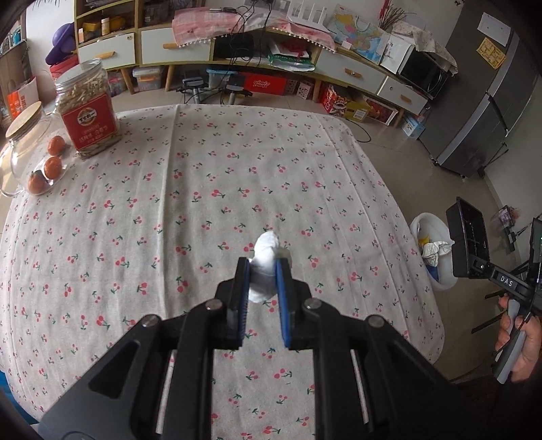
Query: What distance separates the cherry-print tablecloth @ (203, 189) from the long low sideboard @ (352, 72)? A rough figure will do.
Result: 47 in
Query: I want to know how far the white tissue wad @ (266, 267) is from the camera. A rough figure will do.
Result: 4 in
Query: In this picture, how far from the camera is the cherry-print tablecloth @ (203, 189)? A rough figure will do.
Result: 11 in
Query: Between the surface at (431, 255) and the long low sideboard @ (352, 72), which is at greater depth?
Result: The long low sideboard @ (352, 72)
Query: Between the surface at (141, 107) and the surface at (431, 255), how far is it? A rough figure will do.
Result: 50 in
